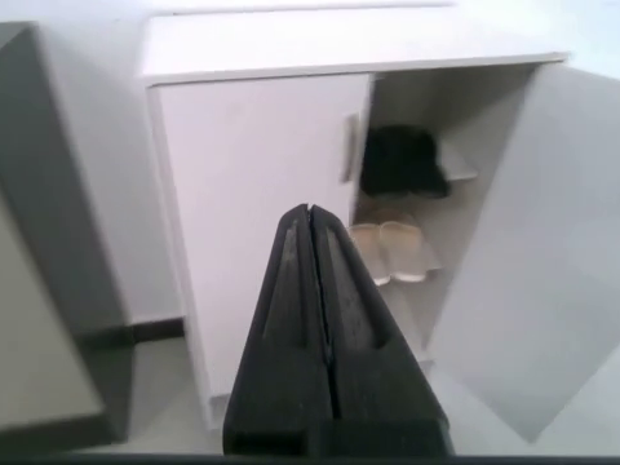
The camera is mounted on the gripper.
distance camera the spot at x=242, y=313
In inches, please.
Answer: 26.7 inches
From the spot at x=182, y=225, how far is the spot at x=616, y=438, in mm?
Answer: 1059 millimeters
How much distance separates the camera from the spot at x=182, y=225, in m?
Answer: 0.544 meters
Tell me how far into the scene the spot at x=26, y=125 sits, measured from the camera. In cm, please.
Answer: 53.2 centimeters
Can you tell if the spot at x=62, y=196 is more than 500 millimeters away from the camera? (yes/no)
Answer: yes
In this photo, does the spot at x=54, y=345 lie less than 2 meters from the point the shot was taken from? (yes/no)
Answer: yes
